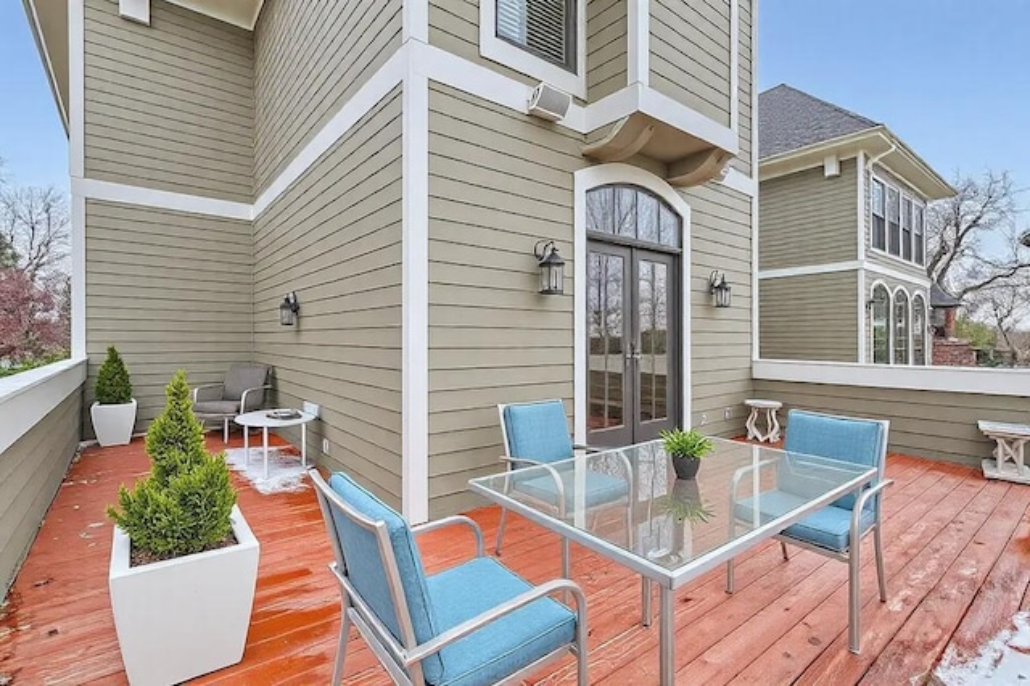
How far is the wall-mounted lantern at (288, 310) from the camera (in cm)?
532.8
